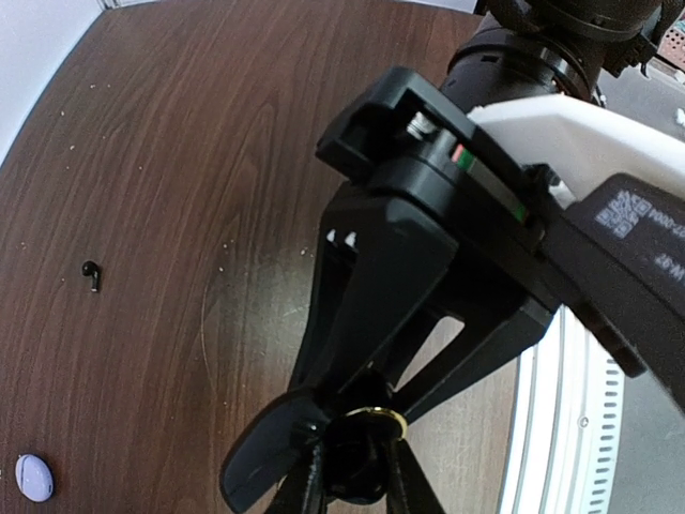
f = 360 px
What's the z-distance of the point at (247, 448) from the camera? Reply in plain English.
Depth: 0.088 m.
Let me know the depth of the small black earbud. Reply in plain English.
It's 0.295 m away.
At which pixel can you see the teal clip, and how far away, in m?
No teal clip in view, so I can't say.
